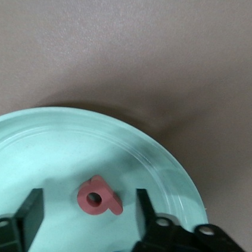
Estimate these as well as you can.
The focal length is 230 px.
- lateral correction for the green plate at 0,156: left
